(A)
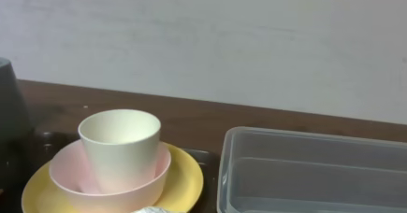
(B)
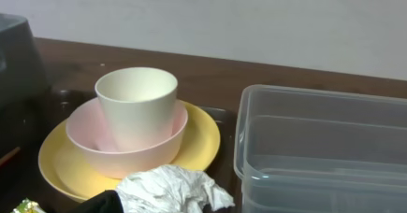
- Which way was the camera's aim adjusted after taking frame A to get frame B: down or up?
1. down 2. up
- 1
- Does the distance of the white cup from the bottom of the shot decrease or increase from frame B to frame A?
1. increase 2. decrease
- 2
